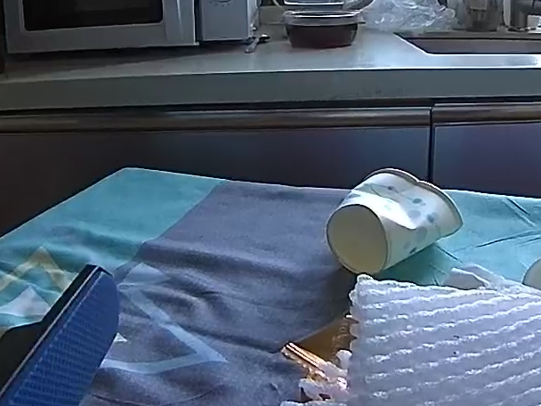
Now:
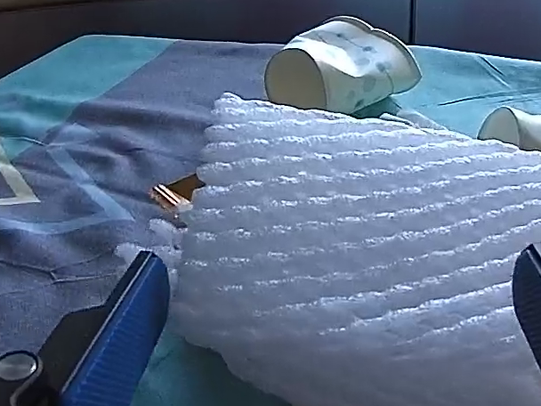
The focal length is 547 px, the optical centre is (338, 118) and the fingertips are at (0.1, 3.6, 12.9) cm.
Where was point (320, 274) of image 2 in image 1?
out of view
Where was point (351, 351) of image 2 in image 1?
out of view
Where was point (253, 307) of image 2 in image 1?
out of view
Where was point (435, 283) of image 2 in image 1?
out of view
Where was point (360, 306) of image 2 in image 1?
out of view
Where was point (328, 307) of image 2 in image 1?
out of view
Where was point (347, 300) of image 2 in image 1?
out of view
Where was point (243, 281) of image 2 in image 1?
out of view
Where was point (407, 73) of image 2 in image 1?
[450, 221]
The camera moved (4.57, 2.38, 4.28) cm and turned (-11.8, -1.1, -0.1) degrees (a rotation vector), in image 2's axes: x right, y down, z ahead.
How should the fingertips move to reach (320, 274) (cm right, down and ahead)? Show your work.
Same point in image 1: out of view, so can't triangulate
Depth by eye: about 12.6 cm
Right of the camera = (x - centre x) * depth / focal length = (320 - 338) * 12.6 / 547 = -0.4 cm
Down from the camera = (y - centre y) * depth / focal length = (274 - 118) * 12.6 / 547 = 3.6 cm
From the fingertips = (right, down, depth) - fingertips = (-0.4, 3.6, 12.6) - (0.1, 3.6, 12.9) = (-0.5, 0.0, -0.3) cm
Would the fingertips close on that exact spot? yes
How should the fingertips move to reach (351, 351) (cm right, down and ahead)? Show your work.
Same point in image 1: out of view, so can't triangulate
Depth by eye: about 11.2 cm
Right of the camera: about 0.3 cm
Down from the camera: about 5.1 cm
From the fingertips = (right, down, depth) - fingertips = (0.3, 5.1, 11.2) - (0.1, 3.6, 12.9) = (0.2, 1.5, -1.7) cm
Would the fingertips close on that exact spot? yes
